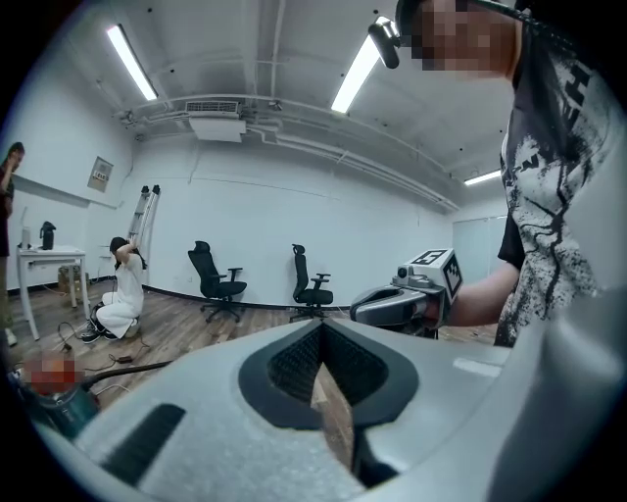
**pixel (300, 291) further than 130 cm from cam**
Yep.

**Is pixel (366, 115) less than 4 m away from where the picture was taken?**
Yep.

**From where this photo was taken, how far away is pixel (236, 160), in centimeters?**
About 223.3 cm.

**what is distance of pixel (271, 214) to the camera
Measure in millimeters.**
About 2399 mm.

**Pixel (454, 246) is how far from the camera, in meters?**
About 3.420 m.

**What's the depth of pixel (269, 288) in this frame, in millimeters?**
About 2378 mm.

